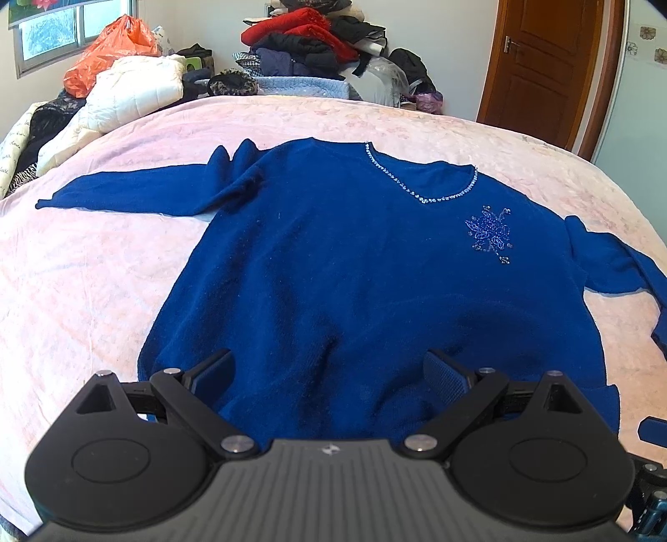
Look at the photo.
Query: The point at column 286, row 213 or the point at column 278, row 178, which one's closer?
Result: point at column 286, row 213
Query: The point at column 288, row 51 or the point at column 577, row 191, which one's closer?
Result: point at column 577, row 191
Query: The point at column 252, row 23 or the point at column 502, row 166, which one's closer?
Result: point at column 502, row 166
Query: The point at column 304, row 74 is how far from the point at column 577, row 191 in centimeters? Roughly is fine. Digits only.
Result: 155
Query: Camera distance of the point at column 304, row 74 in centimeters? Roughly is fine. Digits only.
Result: 148
